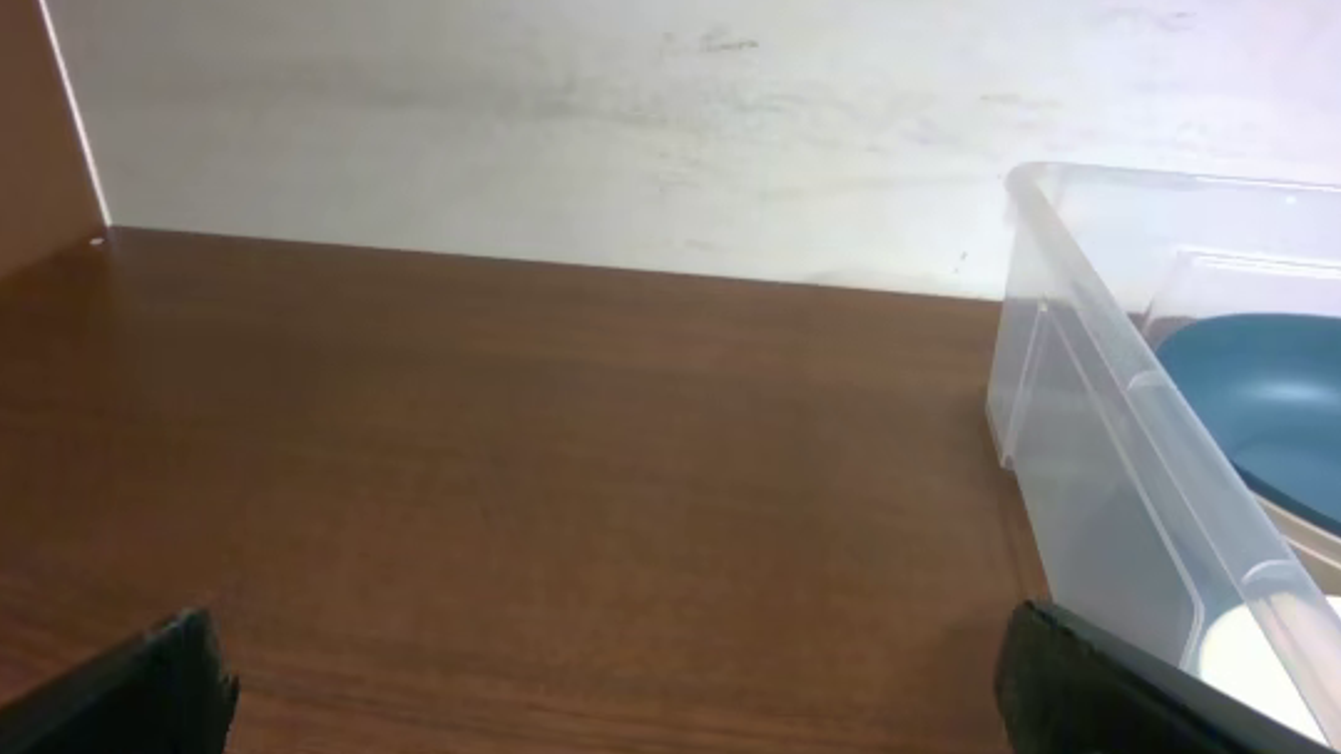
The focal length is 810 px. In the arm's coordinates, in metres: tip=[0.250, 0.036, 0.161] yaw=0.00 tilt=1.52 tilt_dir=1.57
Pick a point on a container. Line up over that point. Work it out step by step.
Container: pixel (1148, 250)
Going straight down, the gripper lands: below the picture
Error right in the picture ≈ 0.280 m
Error up in the picture ≈ 0.336 m
Picture right, in the arm's axes = (cos(yaw), sin(yaw)) = (cos(0.00), sin(0.00)) = (1.000, 0.000)
Picture up, in the arm's axes = (-sin(yaw), cos(yaw)) = (0.000, 1.000)
Move = error right × picture right + error up × picture up = 0.280 × (1.000, 0.000) + 0.336 × (0.000, 1.000) = (0.280, 0.336) m
New position = tip + move = (0.250, 0.036) + (0.280, 0.336) = (0.530, 0.372) m
Distance to move = √(0.280² + 0.336²) = 0.437 m
Already lined up (within 0.02 m)? 0.437 ≥ 0.02, so no
